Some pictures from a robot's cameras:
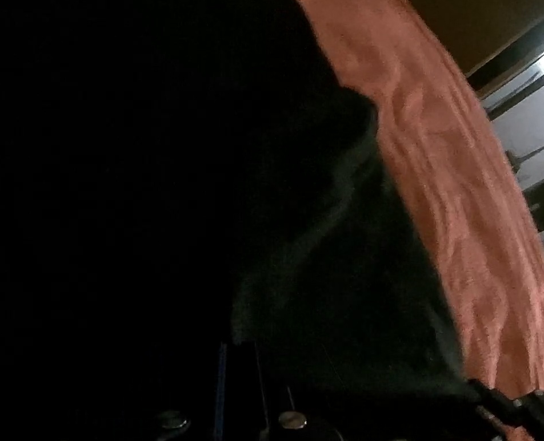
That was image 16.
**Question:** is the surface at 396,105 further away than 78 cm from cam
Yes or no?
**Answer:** no

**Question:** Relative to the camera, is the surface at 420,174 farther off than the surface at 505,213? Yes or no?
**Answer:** no

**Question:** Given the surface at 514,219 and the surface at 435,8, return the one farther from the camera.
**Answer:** the surface at 435,8

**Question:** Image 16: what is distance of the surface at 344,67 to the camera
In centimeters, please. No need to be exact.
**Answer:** 31 cm

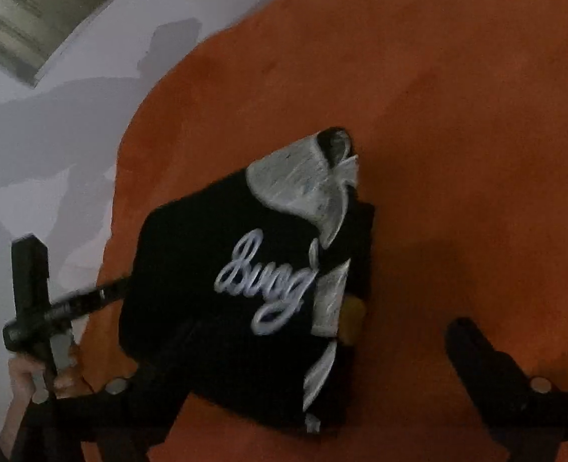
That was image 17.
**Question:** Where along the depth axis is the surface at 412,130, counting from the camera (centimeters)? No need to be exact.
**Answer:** 16 cm

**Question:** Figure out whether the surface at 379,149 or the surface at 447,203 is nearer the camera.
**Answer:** the surface at 447,203

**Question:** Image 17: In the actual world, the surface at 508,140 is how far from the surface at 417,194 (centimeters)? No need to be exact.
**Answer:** 6 cm

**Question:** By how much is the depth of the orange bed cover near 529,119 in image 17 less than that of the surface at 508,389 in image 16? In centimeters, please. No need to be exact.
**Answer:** 17 cm

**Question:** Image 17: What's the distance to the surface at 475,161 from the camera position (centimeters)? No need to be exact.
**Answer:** 12 cm

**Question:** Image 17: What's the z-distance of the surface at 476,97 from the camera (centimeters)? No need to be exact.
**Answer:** 13 cm

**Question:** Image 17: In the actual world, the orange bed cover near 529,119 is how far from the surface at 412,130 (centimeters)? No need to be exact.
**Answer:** 7 cm

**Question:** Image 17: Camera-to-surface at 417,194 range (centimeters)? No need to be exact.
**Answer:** 14 cm

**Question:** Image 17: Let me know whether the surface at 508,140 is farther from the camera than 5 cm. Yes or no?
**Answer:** yes

